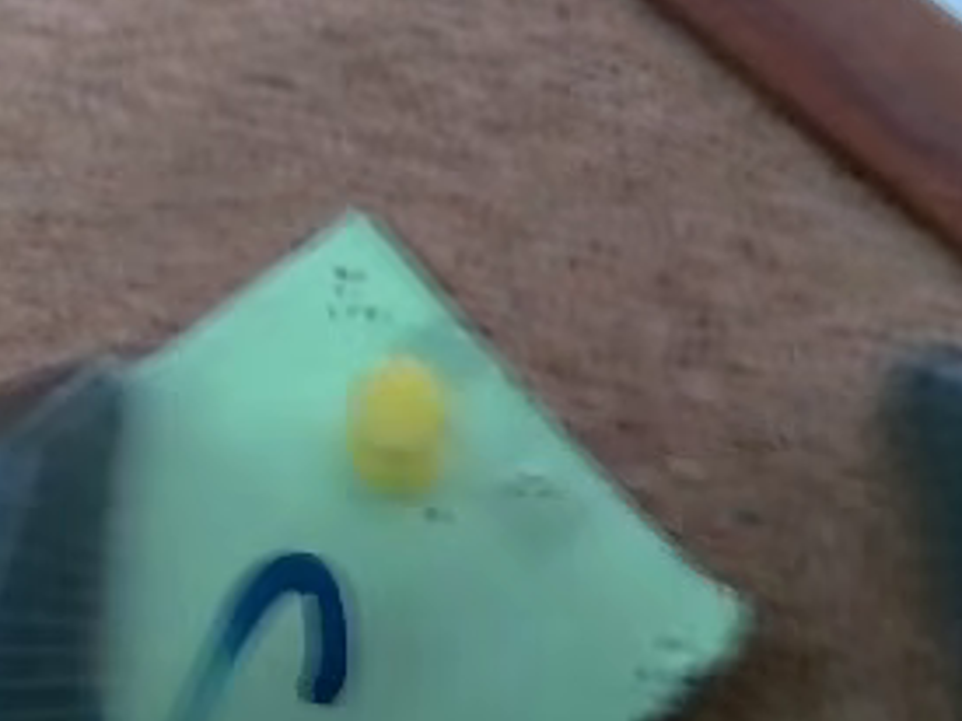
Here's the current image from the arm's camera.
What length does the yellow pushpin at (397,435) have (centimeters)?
1.2
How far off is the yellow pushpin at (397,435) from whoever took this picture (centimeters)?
11.0
